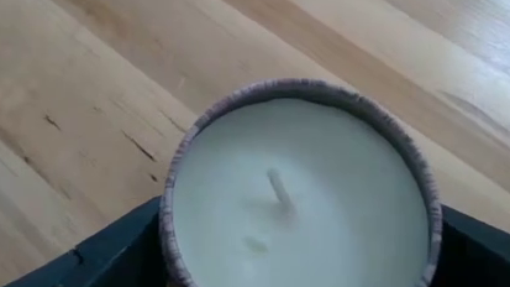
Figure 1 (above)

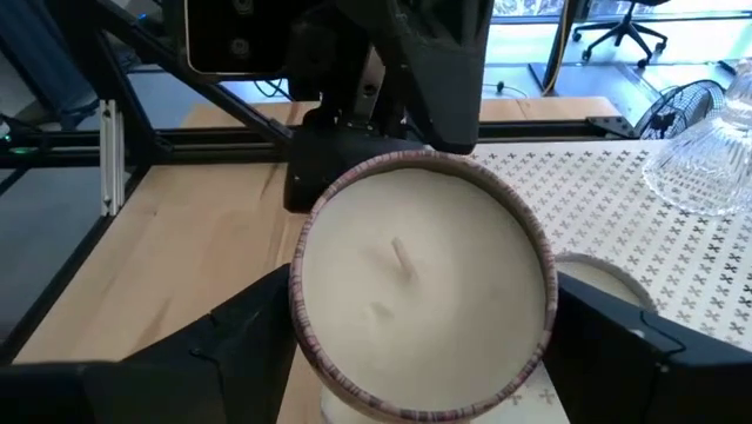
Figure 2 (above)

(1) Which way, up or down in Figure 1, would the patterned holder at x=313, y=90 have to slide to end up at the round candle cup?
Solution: Down
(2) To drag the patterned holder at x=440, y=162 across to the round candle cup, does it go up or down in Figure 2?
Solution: Down
